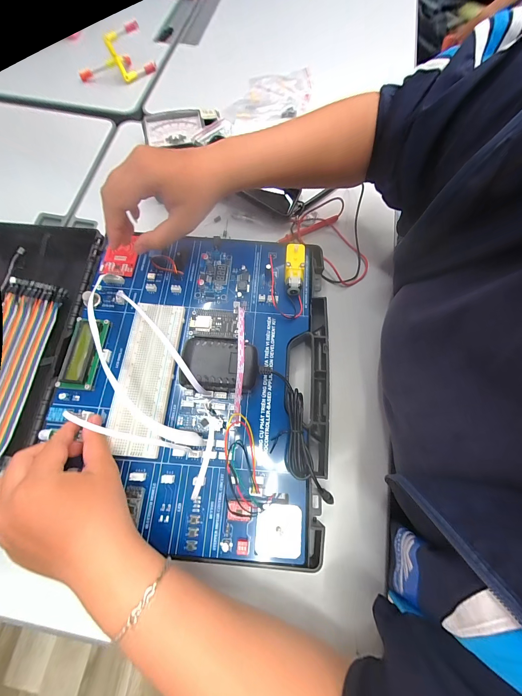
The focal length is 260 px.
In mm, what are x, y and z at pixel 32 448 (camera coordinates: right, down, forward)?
(-193, 85, 224)

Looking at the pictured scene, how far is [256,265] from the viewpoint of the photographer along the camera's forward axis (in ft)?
1.127

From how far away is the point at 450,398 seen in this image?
0.202 m

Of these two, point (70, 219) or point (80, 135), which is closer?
point (70, 219)

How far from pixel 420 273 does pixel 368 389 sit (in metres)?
0.153

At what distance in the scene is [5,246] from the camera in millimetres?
356

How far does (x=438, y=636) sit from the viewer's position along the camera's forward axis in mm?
164

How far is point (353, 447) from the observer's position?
310 mm

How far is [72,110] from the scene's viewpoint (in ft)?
1.519

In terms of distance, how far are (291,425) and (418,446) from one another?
0.111 meters

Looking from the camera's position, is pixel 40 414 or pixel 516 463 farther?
pixel 40 414

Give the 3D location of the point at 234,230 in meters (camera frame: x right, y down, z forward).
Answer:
(-0.041, -0.179, 0.402)

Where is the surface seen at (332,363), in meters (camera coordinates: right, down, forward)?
(0.094, 0.020, 0.349)

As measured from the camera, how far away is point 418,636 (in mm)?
170

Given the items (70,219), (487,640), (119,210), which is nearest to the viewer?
(487,640)

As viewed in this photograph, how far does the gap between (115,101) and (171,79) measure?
12.0 centimetres

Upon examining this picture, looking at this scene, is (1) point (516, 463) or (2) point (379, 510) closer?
(1) point (516, 463)

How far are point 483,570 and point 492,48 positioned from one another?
0.355 meters

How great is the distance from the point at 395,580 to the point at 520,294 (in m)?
0.239

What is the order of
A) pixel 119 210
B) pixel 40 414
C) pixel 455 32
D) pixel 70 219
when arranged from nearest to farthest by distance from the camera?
pixel 119 210, pixel 40 414, pixel 70 219, pixel 455 32

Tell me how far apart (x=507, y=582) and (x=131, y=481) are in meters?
0.274

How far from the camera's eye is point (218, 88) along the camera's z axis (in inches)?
21.86

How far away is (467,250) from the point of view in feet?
0.635
